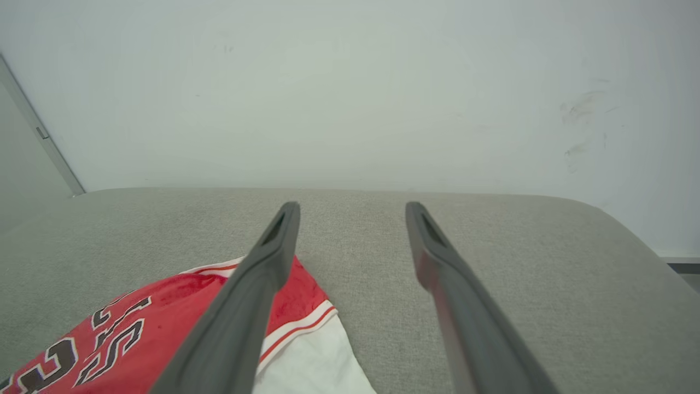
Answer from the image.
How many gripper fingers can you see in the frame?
There are two gripper fingers in view.

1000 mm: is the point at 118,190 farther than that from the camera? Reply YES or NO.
NO.

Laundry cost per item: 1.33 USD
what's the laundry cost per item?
1.33 USD

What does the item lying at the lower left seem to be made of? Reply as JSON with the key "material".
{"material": "fabric"}

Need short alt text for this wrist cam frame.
Gripper over a red and white jersey on a grey surface

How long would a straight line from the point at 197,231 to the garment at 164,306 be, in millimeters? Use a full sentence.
The estimated distance from the garment at 164,306 to the point at 197,231 is 187 mm.

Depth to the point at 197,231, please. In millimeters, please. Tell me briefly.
The depth of the point at 197,231 is 407 mm.

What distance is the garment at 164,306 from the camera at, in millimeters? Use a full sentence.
As far as I can tell, the garment at 164,306 is 237 mm from the camera.

